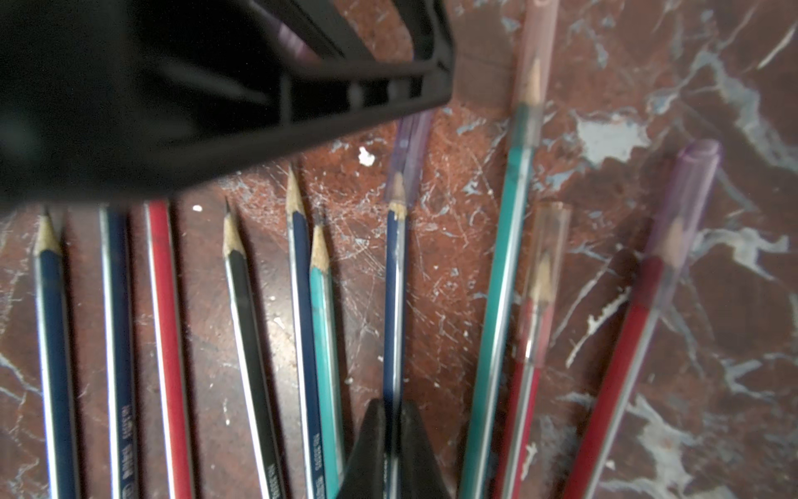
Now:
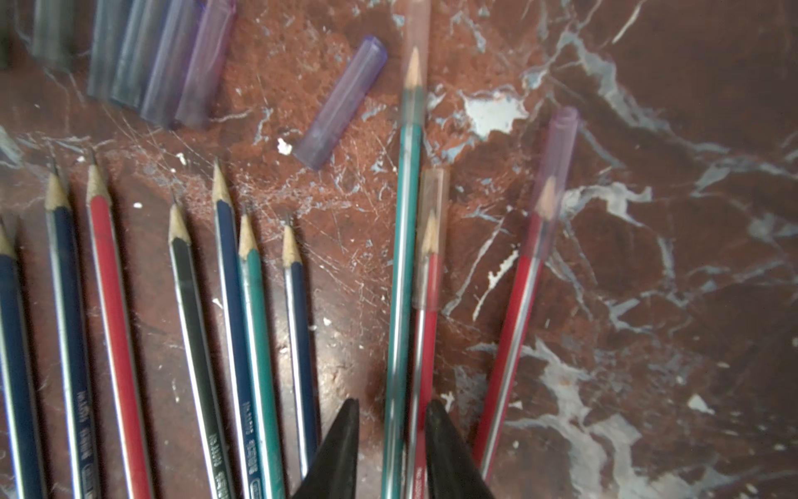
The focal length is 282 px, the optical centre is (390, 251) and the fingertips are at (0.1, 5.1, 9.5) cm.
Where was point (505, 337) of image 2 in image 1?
[607, 393]
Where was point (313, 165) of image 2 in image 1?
[399, 180]
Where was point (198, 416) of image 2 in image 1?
[254, 444]
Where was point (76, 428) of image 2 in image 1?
[119, 445]
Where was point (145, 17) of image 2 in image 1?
out of view
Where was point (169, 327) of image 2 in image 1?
[224, 344]
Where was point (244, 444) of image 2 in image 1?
[312, 481]
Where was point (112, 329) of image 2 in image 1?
[164, 343]
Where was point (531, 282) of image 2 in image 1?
[647, 336]
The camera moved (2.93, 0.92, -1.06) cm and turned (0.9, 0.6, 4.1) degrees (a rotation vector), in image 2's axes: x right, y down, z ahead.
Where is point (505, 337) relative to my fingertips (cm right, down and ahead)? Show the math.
Same point in image 1: (607, 393)
Lens distortion: small
With the camera's turn undone = (607, 393) rotated by (-0.9, -0.6, -4.1) degrees = (614, 382)
Shift in x = 614 - 505 = 109 px
Pixels from centre = 614 - 390 = 224 px
Depth = (focal length × move right - pixels from centre × move ahead) / shift = (282 × 2.93 - 224 × (-1.06)) / 109 = (826.26 - (-237.44)) / 109 = 1063.7 / 109 = 9.8 cm
Right of the camera ≈ 4.0 cm
Down from the camera ≈ 2.8 cm
From the fingertips = (right, down, depth) - fingertips = (4.0, 2.8, 9.8) - (0.1, 5.1, 9.5) = (3.9, -2.3, 0.3) cm
Would closing now pinch that exact spot? no
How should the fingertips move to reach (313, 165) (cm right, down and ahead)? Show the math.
Same point in image 1: (399, 180)
Lens distortion: small
With the camera's turn undone = (399, 180) rotated by (-0.9, -0.6, -4.1) degrees = (391, 184)
Shift in x = 391 - 313 = 78 px
Pixels from centre = 391 - 390 = 1 px
Depth = (focal length × move right - pixels from centre × move ahead) / shift = (282 × 2.93 - 1 × (-1.06)) / 78 = (826.26 - (-1.06)) / 78 = 827.32 / 78 = 10.6 cm
Right of the camera ≈ -2.9 cm
Down from the camera ≈ -3.0 cm
From the fingertips = (right, down, depth) - fingertips = (-2.9, -3.0, 10.6) - (0.1, 5.1, 9.5) = (-3.0, -8.1, 1.1) cm
Would closing now pinch that exact spot? no
